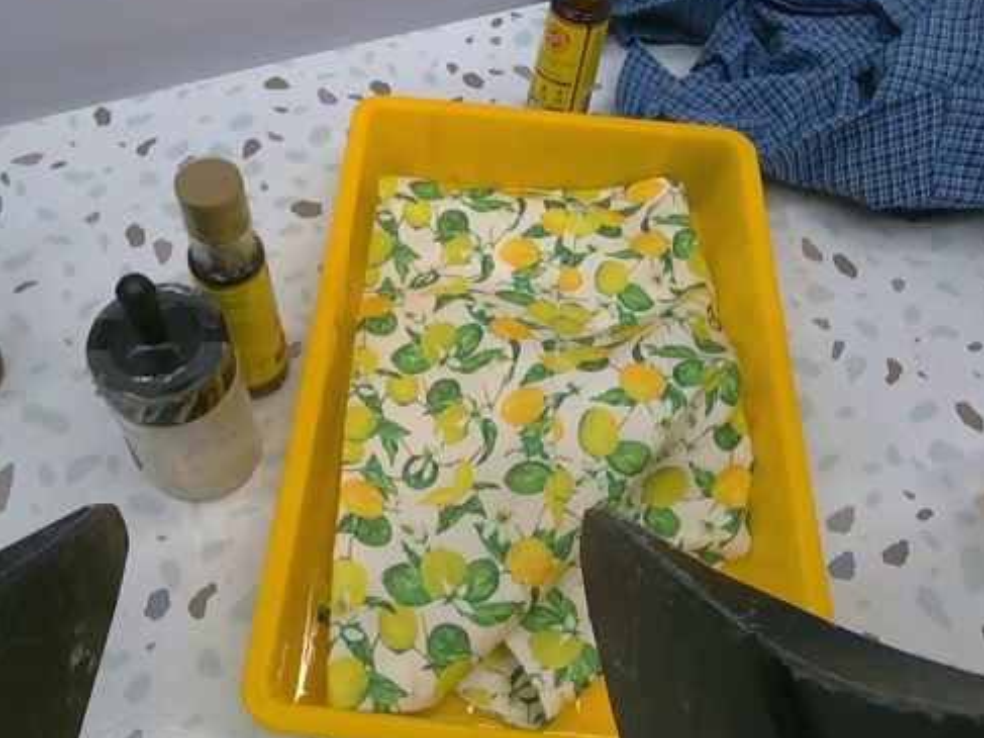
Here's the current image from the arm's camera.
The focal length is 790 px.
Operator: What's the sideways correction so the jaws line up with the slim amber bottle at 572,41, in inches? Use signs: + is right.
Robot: +4.7
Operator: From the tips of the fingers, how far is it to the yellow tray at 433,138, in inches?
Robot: 15.7
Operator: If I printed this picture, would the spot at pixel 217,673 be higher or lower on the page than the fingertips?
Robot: Lower.
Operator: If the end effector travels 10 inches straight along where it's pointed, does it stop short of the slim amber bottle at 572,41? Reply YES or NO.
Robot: YES.
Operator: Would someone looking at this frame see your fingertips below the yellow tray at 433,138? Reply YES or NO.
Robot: YES.
